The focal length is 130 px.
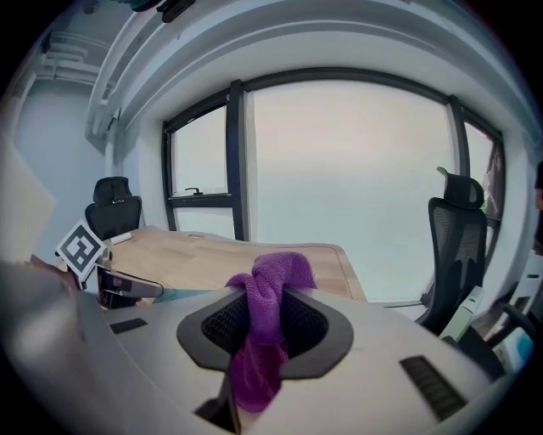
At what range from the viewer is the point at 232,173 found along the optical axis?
0.797 meters

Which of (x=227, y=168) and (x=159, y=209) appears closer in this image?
(x=227, y=168)

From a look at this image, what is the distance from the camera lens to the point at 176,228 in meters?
1.216

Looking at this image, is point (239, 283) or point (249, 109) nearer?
point (239, 283)

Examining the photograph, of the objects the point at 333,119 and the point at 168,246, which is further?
the point at 333,119

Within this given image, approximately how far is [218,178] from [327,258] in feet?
3.096

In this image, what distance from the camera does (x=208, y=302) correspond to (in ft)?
0.208

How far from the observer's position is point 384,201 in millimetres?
615

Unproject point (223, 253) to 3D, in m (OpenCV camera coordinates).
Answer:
(-0.169, 0.111, 0.444)

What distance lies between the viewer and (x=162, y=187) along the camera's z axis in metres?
1.055

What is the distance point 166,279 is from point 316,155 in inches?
35.63

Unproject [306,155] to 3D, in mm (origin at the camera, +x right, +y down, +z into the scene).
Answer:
(225, -417, 714)

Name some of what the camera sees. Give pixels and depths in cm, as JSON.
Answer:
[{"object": "cloth", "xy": [271, 276], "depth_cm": 8.8}, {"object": "desk", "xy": [211, 252], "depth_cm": 44.7}]

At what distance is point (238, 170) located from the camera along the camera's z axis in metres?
0.779

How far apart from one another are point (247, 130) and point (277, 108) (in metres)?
0.258

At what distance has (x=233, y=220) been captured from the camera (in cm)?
88.6

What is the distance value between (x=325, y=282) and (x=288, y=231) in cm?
61.3

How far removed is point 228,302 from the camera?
0.218ft
